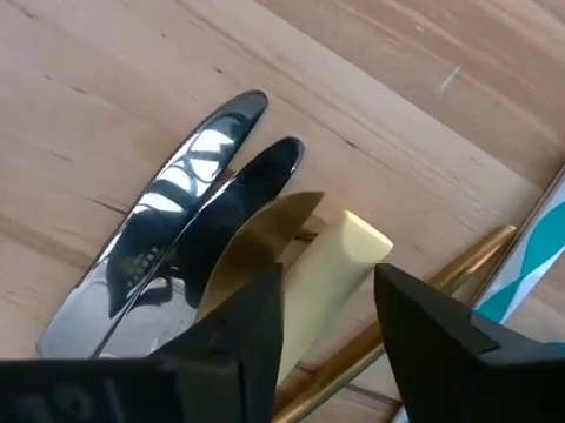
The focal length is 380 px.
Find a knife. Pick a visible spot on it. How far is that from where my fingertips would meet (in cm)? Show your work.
Where the fingertips would meet: pixel (336, 275), depth ~ 10.9 cm
Knife: pixel (139, 246), depth ~ 11.5 cm
Ahead = object depth - fingertip depth = 11.5 - 10.9 = 0.6 cm
Right of the fingertips ~ -5.9 cm
Down from the fingertips ~ -0.8 cm
Straight-line distance = sqrt(ahead**2 + right**2 + down**2) = sqrt(0.6**2 + (-5.9)**2 + (-0.8)**2) = 6.0 cm
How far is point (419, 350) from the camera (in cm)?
7.6
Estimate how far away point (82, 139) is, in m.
0.108
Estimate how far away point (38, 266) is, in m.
0.114
